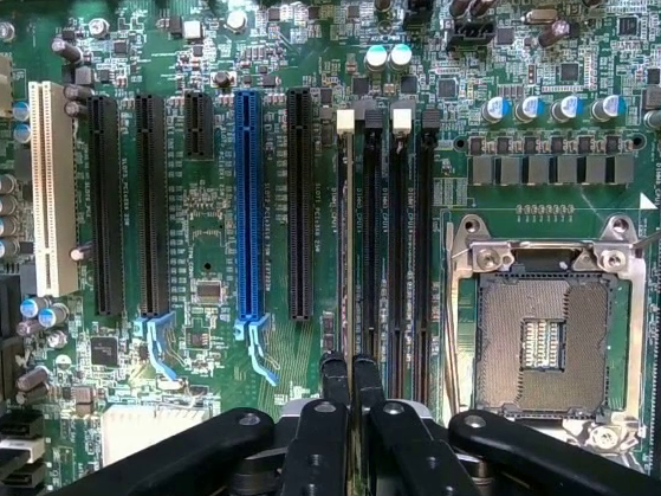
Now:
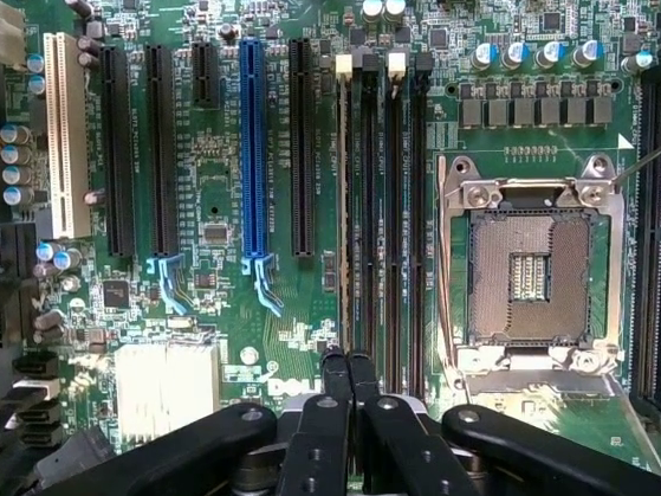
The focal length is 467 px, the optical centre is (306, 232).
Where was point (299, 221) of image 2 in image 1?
[297, 282]
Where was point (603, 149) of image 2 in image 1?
[624, 209]
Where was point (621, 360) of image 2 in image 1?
[642, 436]
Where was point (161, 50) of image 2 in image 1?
[152, 100]
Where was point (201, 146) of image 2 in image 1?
[194, 199]
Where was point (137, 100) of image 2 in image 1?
[128, 149]
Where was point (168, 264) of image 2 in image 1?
[157, 326]
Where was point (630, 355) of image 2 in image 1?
[652, 430]
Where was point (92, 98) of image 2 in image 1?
[81, 147]
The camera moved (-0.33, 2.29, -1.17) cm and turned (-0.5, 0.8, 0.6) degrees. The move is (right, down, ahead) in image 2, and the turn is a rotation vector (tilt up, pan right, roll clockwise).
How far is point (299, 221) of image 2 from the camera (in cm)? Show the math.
Same point in image 1: (297, 282)
Lens distortion: small
Without the rotation = (297, 282) rotated by (0.5, -0.8, -0.6) degrees = (291, 278)
Disparity in y = 278 - 221 = 57 px
Pixels from centre = 278 - 232 = 46 px
Depth = (focal length * move down - pixels from centre * move ahead) / disparity = (467 * 2.29 - 46 * (-1.17)) / 57 = (1069.43 - (-53.82)) / 57 = 1123.25 / 57 = 19.7 cm
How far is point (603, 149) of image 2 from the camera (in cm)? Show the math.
Same point in image 1: (624, 209)
Lens distortion: small
Without the rotation = (624, 209) rotated by (0.5, -0.8, -0.6) degrees = (614, 202)
Disparity in y = 202 - 149 = 53 px
Pixels from centre = 202 - 232 = -30 px
Depth = (focal length * move down - pixels from centre * move ahead) / disparity = (467 * 2.29 - (-30) * (-1.17)) / 53 = (1069.43 - 35.1) / 53 = 1034.33 / 53 = 19.5 cm
